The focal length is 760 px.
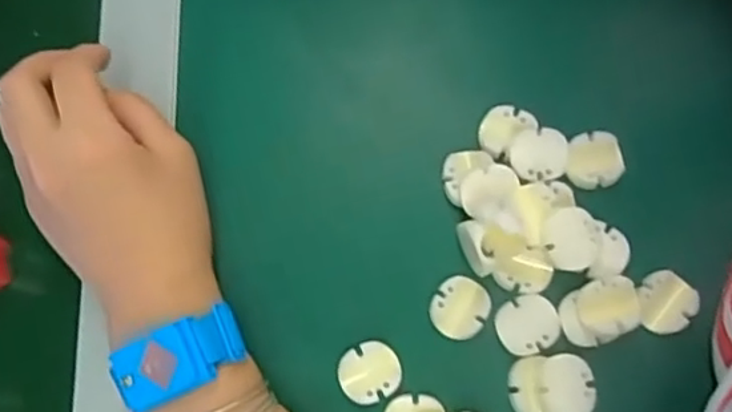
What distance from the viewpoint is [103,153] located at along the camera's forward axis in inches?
11.63

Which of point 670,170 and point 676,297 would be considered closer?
point 676,297

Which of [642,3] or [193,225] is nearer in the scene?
[193,225]

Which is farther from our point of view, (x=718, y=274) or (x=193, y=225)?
(x=718, y=274)

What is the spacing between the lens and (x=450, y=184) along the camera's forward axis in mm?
358

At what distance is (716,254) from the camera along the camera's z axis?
0.359 meters

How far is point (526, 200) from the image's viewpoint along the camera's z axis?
35.1 centimetres

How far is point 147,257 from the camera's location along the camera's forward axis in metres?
0.304

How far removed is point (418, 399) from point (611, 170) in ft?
0.457

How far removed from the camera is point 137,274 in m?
0.303

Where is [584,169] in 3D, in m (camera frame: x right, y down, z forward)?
(0.103, -0.017, 0.358)

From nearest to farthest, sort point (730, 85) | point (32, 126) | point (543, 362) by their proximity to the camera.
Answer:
point (32, 126) → point (543, 362) → point (730, 85)

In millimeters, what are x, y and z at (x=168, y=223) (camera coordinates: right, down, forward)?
(-80, 7, 306)

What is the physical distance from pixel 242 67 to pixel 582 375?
24.4 cm

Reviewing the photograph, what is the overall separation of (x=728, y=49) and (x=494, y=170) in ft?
0.443

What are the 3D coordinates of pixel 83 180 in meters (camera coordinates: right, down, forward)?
(-0.110, -0.010, 0.294)

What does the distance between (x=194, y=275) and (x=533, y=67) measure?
0.711ft

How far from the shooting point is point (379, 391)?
338mm

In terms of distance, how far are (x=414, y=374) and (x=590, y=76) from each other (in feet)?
0.600

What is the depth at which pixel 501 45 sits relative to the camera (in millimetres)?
420

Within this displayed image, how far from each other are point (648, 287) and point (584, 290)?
31 mm

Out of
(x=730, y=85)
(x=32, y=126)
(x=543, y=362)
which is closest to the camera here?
(x=32, y=126)

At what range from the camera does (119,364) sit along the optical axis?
0.295m
